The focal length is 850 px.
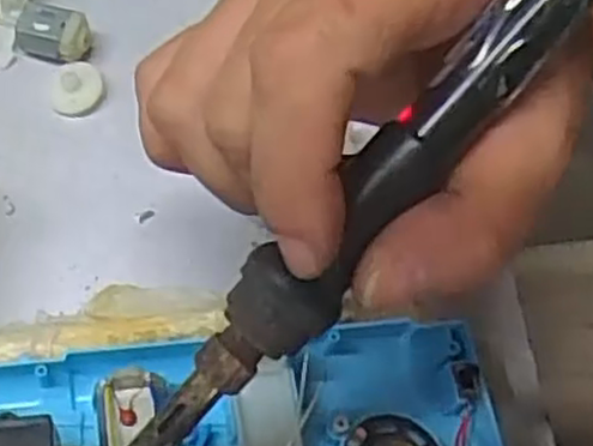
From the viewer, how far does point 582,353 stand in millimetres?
374

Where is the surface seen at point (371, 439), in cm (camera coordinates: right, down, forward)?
(2.1, 6.2, 24.7)

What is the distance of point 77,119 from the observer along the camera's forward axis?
0.33m

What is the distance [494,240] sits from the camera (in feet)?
0.58

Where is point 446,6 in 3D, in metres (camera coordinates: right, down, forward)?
(0.028, -0.041, 0.172)

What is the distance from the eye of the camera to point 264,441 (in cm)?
24.0

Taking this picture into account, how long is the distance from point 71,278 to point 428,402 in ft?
0.42

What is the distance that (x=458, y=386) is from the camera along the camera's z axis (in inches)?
9.88

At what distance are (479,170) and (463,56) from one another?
2.4cm

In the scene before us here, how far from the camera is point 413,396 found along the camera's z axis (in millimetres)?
251

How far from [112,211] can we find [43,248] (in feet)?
0.10

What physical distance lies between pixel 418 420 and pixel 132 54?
193 mm

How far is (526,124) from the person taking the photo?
0.19 meters

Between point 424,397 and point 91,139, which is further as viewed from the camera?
point 91,139

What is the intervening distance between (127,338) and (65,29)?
5.68 inches

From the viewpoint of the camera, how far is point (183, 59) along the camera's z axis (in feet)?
0.65

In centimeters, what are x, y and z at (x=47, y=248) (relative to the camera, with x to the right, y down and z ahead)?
(-9.0, 0.9, 29.9)

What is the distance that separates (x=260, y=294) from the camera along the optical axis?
0.590 ft

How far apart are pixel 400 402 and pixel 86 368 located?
0.09 meters
